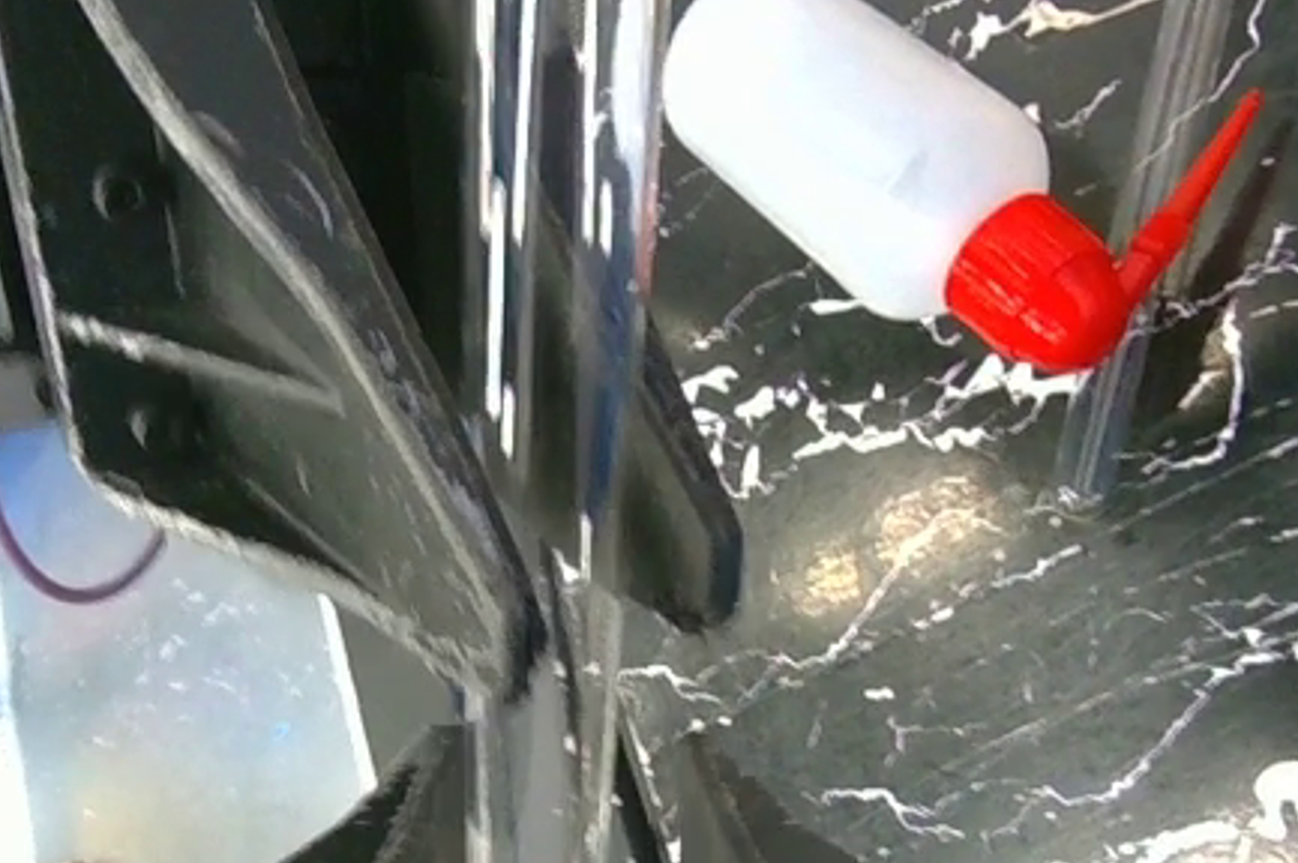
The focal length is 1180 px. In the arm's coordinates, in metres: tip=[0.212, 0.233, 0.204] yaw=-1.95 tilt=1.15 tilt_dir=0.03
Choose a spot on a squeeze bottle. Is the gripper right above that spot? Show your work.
Squeeze bottle: pixel (897, 169)
Where the gripper would land: (1097, 748)
Gap right in the image ≈ -0.021 m
Gap up in the image ≈ 0.141 m
Image right, in the arm's axes = (cos(yaw), sin(yaw)) = (cos(-1.95), sin(-1.95)) = (-0.370, -0.929)
Image up, in the arm's axes = (-sin(yaw), cos(yaw)) = (0.929, -0.370)
Move = gap right * image right + gap up * image up = -0.021 * (-0.370, -0.929) + 0.141 * (0.929, -0.370) = (0.139, -0.033) m
Target = tip + move = (0.212, 0.233) + (0.139, -0.033) = (0.351, 0.200) m
Length of the move = sqrt(0.139^2 + (-0.033)^2) = 0.143 m
Lined up (within 0.02 m)? 0.143 >= 0.02, so no
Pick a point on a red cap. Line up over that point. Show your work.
Red cap: pixel (1038, 289)
Where the gripper would land: (1097, 748)
Gap right in the image ≈ 0.008 m, after correcting for the viewing angle (in raw pixels, the point is left of the landing spot)
Gap up in the image ≈ 0.105 m
Image right, in the arm's axes = (cos(yaw), sin(yaw)) = (cos(-1.95), sin(-1.95)) = (-0.370, -0.929)
Image up, in the arm's axes = (-sin(yaw), cos(yaw)) = (0.929, -0.370)
Move = gap right * image right + gap up * image up = 0.008 * (-0.370, -0.929) + 0.105 * (0.929, -0.370) = (0.095, -0.046) m
Target = tip + move = (0.212, 0.233) + (0.095, -0.046) = (0.307, 0.187) m
Length of the move = sqrt(0.095^2 + (-0.046)^2) = 0.106 m
Lined up before moving (within 0.02 m)? 0.106 >= 0.02, so no
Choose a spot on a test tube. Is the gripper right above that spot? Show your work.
Test tube: pixel (1191, 37)
Where the gripper would land: (1097, 748)
Gap right in the image ≈ 0.036 m
Gap up in the image ≈ 0.174 m
Image right, in the arm's axes = (cos(yaw), sin(yaw)) = (cos(-1.95), sin(-1.95)) = (-0.370, -0.929)
Image up, in the arm's axes = (-sin(yaw), cos(yaw)) = (0.929, -0.370)
Move = gap right * image right + gap up * image up = 0.036 * (-0.370, -0.929) + 0.174 * (0.929, -0.370) = (0.148, -0.098) m
Target = tip + move = (0.212, 0.233) + (0.148, -0.098) = (0.360, 0.135) m
Length of the move = sqrt(0.148^2 + (-0.098)^2) = 0.178 m
Lined up (within 0.02 m)? 0.178 >= 0.02, so no
